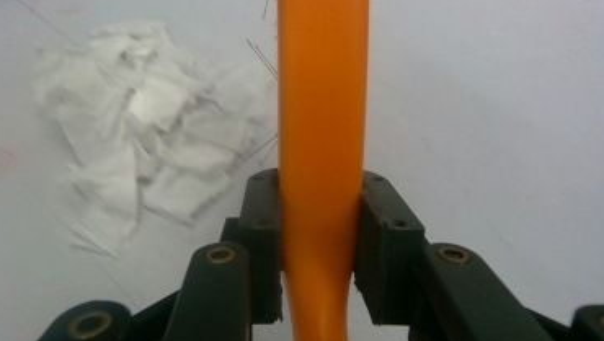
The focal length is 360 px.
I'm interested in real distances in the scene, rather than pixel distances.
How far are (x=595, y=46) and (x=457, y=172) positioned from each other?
0.480 feet

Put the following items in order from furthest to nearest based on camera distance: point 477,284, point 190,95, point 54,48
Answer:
point 54,48 → point 190,95 → point 477,284

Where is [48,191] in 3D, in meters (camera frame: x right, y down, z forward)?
(-0.153, 0.013, 0.205)

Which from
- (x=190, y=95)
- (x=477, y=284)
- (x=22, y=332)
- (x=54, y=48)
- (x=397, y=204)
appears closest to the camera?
(x=477, y=284)

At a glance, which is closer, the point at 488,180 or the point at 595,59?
the point at 488,180

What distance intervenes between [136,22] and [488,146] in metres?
0.269

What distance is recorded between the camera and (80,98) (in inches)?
9.29

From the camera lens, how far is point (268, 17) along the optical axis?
274 mm

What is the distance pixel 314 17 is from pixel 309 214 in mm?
47

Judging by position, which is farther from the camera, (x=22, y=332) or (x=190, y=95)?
(x=190, y=95)

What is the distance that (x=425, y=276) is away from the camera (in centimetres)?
7.1

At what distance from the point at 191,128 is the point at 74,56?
4.71 inches

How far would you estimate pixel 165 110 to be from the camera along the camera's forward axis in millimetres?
230

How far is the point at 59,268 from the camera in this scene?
18.3cm

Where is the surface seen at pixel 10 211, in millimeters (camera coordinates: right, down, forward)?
(-173, 24, 200)

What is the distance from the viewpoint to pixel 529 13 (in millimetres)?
271

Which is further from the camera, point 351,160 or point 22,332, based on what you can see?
point 22,332

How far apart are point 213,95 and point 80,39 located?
129mm

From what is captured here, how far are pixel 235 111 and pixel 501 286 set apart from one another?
192 millimetres

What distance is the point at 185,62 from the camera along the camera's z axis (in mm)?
250

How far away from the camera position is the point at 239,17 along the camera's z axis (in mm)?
274

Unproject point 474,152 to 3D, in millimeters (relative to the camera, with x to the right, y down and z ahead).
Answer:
(102, -11, 216)

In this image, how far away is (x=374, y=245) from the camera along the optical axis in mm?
80
